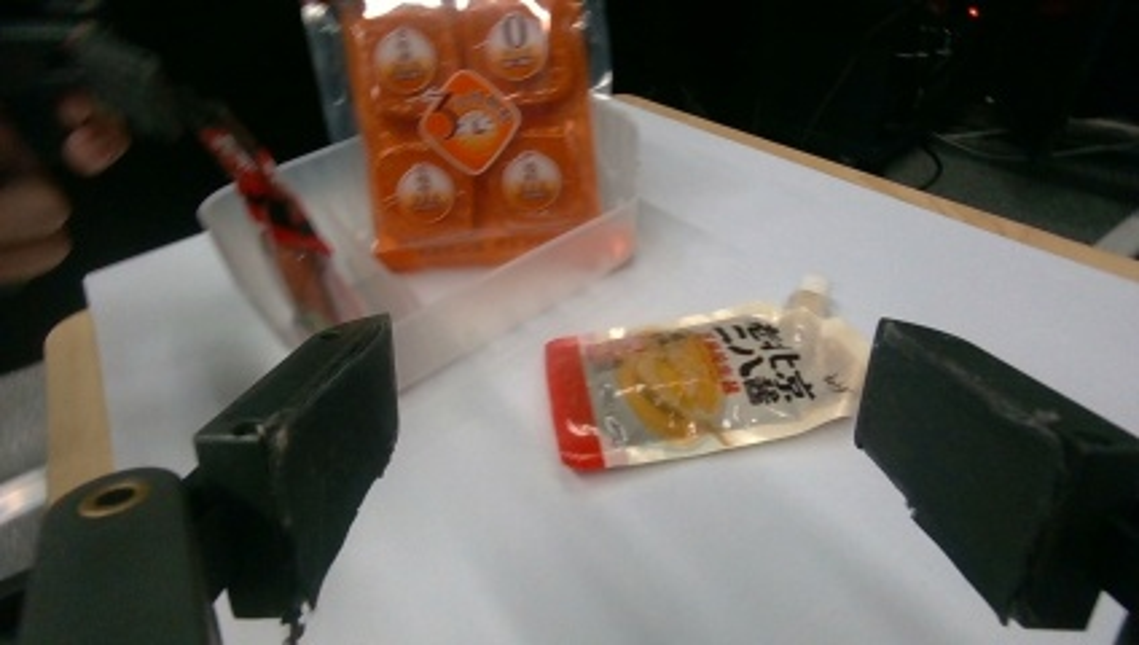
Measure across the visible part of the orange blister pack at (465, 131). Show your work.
True span: about 14.1 cm
Opposite edges: (367, 139), (589, 123)
Span in the image = sqrt((589 - 367)^2 + (139 - 123)^2) = 223 px
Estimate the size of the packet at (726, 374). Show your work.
True span: about 15.9 cm
Opposite edges: (554, 416), (862, 341)
Span in the image = sqrt((862 - 554)^2 + (416 - 341)^2) = 317 px
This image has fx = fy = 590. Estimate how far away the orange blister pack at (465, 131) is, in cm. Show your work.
Distance from the camera = focal length * true span / span in the image = 590 * 14.1 / 223 = 37.3 cm
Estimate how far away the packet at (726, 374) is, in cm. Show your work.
Distance from the camera = focal length * true span / span in the image = 590 * 15.9 / 317 = 29.6 cm
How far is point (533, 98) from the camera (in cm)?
35.7
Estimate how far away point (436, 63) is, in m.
0.350
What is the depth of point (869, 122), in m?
1.464
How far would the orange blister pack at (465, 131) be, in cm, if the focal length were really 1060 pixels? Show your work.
Distance from the camera = focal length * true span / span in the image = 1060 * 14.1 / 223 = 67.0 cm
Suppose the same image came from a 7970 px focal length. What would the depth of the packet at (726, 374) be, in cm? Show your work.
Distance from the camera = focal length * true span / span in the image = 7970 * 15.9 / 317 = 399.8 cm
